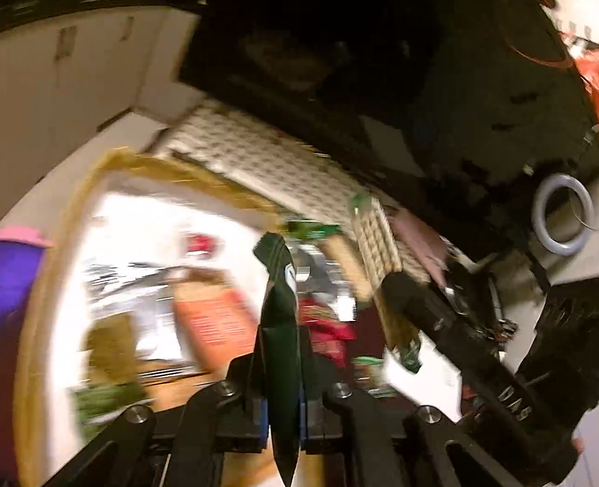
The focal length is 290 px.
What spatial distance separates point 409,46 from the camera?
0.941ft

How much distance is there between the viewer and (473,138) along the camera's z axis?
36.7 cm

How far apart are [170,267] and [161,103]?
5.301 ft

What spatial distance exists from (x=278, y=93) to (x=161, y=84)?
138.8cm

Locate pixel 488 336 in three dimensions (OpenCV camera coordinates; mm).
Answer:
(343, 158, 415)

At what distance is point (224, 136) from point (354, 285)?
0.240m

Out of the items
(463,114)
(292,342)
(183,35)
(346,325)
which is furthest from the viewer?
(183,35)

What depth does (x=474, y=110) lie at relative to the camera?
0.332 metres

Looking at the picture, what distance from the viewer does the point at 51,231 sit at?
2.520 ft

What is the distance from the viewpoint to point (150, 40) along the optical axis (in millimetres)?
1059

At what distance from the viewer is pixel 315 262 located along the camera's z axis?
0.298 meters

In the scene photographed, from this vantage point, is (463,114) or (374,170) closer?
(463,114)

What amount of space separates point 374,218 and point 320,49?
0.277 m

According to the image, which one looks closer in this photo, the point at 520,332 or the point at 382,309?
the point at 382,309

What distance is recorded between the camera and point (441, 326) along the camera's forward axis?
0.118 metres

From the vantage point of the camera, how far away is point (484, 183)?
0.420 m

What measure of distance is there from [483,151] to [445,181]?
88mm

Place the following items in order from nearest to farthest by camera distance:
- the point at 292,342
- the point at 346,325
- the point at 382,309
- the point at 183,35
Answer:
the point at 292,342 → the point at 382,309 → the point at 346,325 → the point at 183,35

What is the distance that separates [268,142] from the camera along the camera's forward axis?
14.72 inches

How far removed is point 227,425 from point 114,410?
3.70 inches

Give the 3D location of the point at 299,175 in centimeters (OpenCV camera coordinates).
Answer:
(0.1, -9.1, 37.6)

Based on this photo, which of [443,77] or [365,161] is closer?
[443,77]

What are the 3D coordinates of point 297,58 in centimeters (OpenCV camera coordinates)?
(0.2, -24.1, 31.8)
